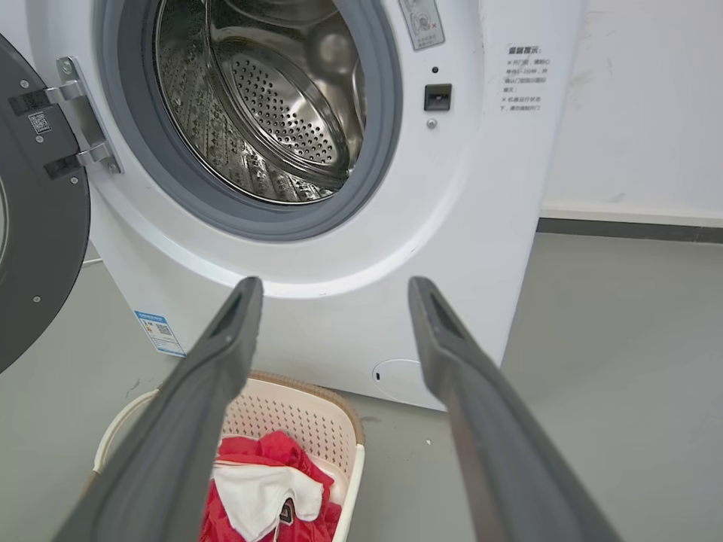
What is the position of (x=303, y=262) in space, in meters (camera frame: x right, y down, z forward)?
(-0.077, -0.011, 0.480)

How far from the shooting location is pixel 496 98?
0.301 m

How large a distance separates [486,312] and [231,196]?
14.26 inches

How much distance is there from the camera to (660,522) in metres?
0.483

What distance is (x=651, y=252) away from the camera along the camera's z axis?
2.971ft

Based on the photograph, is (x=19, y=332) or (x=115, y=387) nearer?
(x=19, y=332)

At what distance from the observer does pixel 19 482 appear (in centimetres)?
54.0

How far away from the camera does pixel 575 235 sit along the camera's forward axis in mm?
980

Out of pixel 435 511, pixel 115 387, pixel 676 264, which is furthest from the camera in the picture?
pixel 676 264

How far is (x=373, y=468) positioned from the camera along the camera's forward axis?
55.3 cm

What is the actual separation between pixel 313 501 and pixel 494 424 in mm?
434

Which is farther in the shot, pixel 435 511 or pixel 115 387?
pixel 115 387

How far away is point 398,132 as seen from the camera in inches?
14.07

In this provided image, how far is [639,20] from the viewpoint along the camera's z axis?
70.1cm

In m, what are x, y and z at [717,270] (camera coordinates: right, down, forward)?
(0.766, -0.001, 0.840)

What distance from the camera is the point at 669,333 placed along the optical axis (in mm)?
719

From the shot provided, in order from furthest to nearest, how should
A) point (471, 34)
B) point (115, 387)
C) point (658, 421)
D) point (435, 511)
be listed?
1. point (115, 387)
2. point (658, 421)
3. point (435, 511)
4. point (471, 34)

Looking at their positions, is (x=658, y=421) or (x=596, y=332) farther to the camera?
(x=596, y=332)

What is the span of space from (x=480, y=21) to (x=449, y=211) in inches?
6.21

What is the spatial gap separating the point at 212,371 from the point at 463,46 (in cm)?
31.6

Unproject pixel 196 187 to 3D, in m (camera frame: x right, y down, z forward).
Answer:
(-0.219, -0.112, 0.475)

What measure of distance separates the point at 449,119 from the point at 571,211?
0.736 m

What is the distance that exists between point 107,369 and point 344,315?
0.565m
